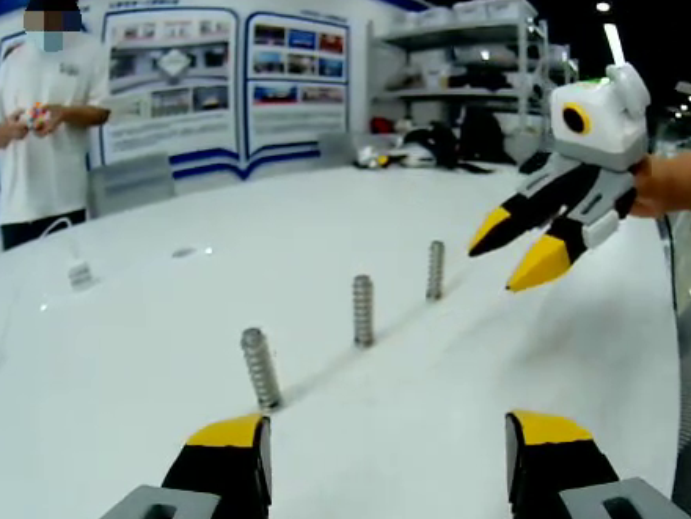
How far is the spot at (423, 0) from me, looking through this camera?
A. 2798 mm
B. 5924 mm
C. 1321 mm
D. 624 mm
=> A
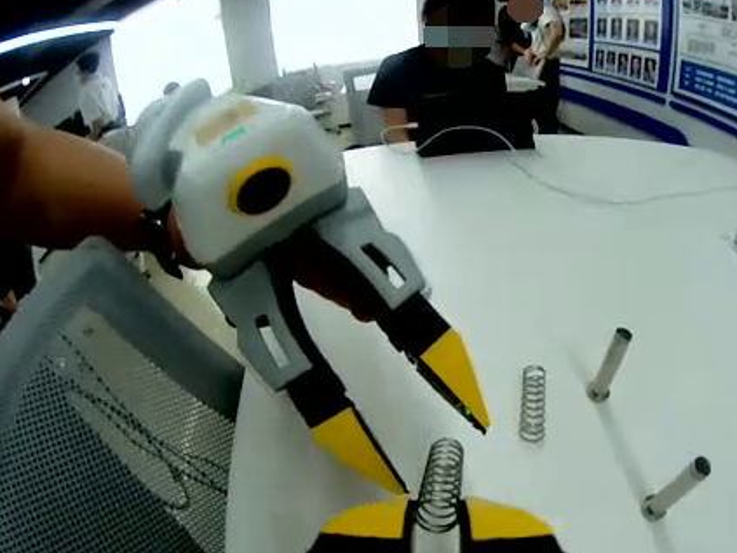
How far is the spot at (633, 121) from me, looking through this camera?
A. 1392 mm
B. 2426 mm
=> B
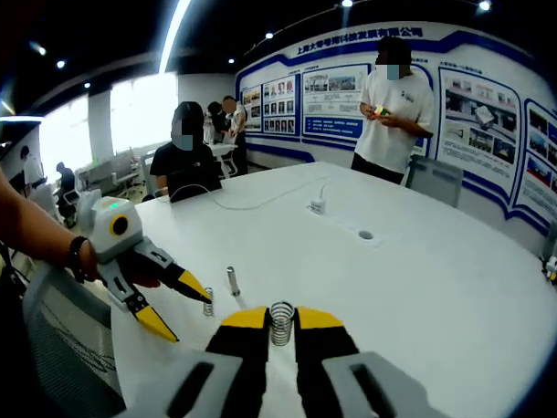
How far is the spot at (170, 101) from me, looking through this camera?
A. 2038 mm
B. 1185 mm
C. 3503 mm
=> C
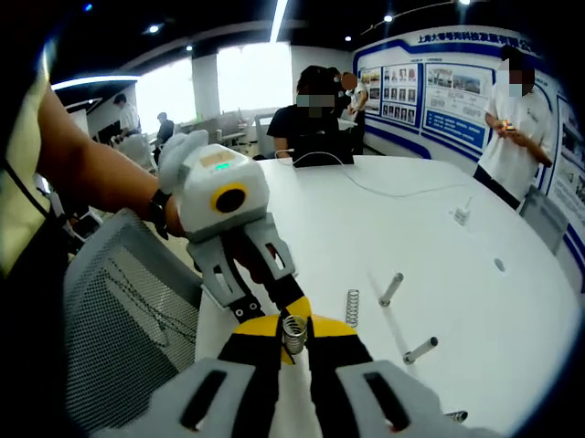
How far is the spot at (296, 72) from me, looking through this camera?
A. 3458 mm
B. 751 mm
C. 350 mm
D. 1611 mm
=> A
